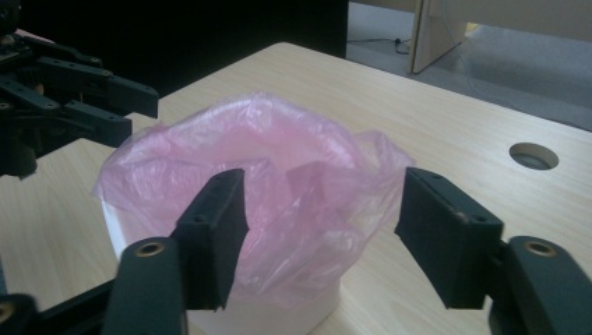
The spot at pixel (x=187, y=191) is farther from the camera than the spot at pixel (x=157, y=300) by 12.2 cm.
From the viewpoint of this photo, the spot at pixel (x=159, y=73) is 93.0 cm away.
The spot at pixel (x=85, y=221) appears at a camera distance of 37.2 cm.
The direct distance between the spot at pixel (x=157, y=300) and the spot at pixel (x=194, y=251) works out to 1.8 cm.
Seen from the camera, the spot at pixel (x=379, y=314) lies at a depth of 25.3 cm.
In this image, the depth of the spot at pixel (x=194, y=251) is roughly 6.8 cm.
From the viewpoint of this photo, the spot at pixel (x=450, y=278) is 7.4 cm away.
